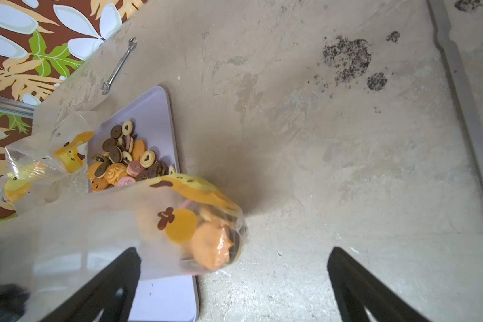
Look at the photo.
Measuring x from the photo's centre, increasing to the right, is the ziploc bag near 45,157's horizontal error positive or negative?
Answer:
negative
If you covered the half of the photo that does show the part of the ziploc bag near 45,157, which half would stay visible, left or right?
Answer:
right
